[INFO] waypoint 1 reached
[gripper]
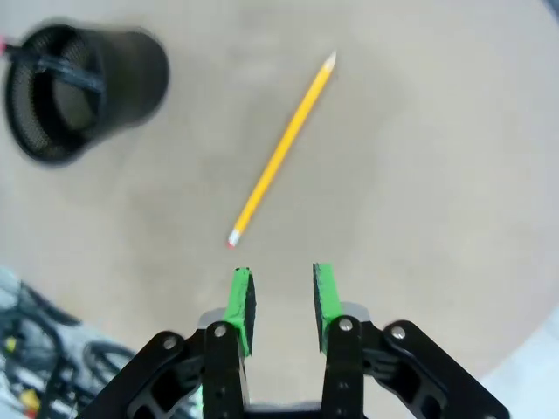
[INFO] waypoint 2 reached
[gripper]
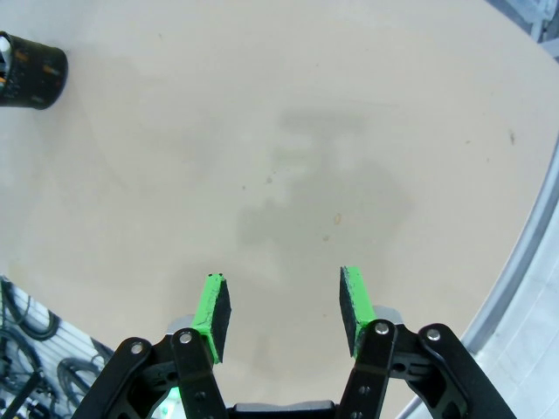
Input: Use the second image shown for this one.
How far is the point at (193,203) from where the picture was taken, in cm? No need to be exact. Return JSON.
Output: {"result_cm": 31}
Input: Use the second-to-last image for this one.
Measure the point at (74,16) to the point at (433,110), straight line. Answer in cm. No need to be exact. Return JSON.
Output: {"result_cm": 30}
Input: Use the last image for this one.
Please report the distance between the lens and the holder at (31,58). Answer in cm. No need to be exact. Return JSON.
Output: {"result_cm": 22}
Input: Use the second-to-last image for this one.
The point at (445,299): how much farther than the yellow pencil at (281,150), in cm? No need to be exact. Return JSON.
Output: {"result_cm": 7}
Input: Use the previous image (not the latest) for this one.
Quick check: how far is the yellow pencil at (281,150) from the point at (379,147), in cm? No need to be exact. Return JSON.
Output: {"result_cm": 8}
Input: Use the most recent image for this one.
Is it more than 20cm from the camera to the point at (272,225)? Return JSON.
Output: {"result": true}
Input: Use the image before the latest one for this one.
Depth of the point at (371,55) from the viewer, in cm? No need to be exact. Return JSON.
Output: {"result_cm": 21}
